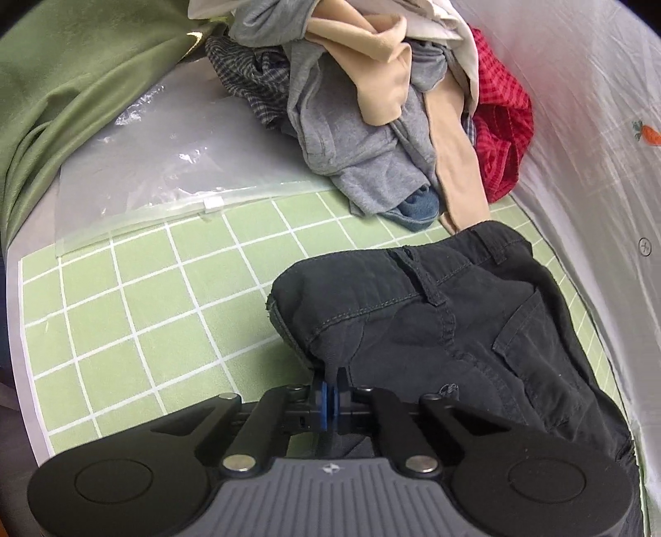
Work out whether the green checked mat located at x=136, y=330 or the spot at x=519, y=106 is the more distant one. spot at x=519, y=106
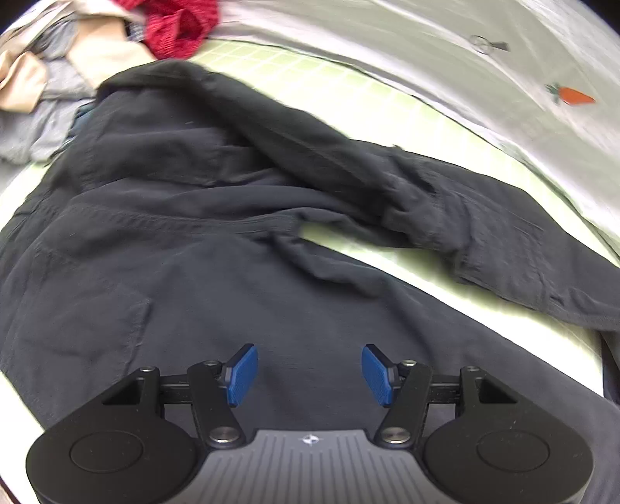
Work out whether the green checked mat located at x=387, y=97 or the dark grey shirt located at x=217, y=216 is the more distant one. green checked mat
